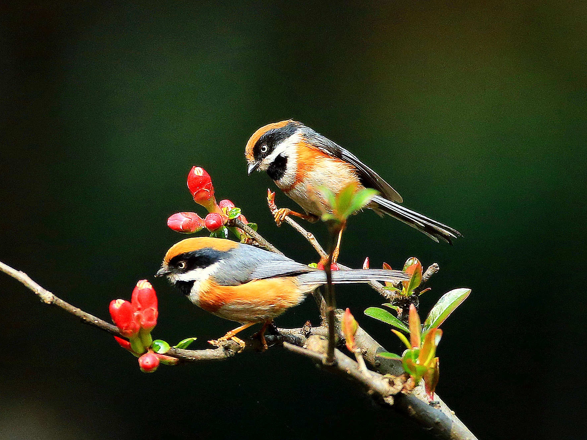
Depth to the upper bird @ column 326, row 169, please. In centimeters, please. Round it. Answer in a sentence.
The scene depth at the upper bird @ column 326, row 169 is 33 centimetres.

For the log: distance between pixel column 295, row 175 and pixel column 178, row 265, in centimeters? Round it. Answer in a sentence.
The Euclidean distance from pixel column 295, row 175 to pixel column 178, row 265 measures 8 centimetres.

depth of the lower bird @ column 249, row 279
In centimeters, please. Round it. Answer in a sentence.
The photo places the lower bird @ column 249, row 279 at a depth of 29 centimetres.

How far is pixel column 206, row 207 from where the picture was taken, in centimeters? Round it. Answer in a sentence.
The camera sees pixel column 206, row 207 at a depth of 28 centimetres.

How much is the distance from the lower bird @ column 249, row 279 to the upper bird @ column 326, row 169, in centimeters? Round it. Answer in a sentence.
The distance from the lower bird @ column 249, row 279 to the upper bird @ column 326, row 169 is 8 centimetres.

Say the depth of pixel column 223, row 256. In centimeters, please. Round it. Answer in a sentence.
Seen from the camera, pixel column 223, row 256 lies at a depth of 29 centimetres.

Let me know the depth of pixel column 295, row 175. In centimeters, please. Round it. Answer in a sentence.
Pixel column 295, row 175 lies at roughly 32 centimetres from the camera.

